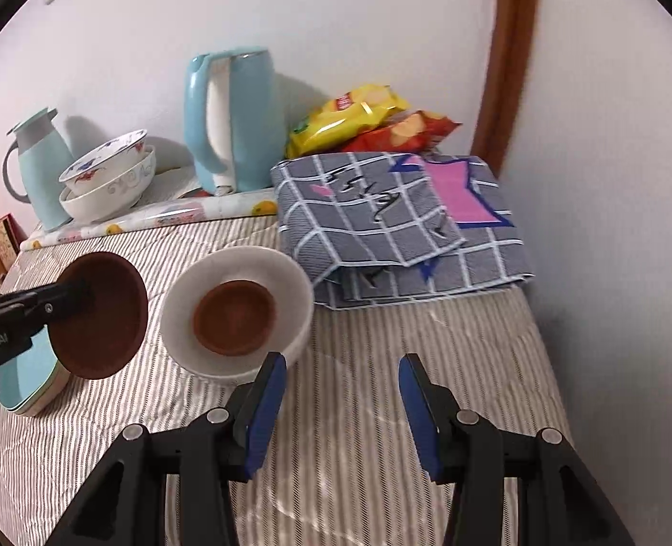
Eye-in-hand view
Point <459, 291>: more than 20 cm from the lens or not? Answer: Yes.
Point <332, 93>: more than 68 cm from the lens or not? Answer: No.
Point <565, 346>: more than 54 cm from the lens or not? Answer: No.
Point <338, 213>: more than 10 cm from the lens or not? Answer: Yes.
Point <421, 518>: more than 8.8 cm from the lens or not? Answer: Yes.
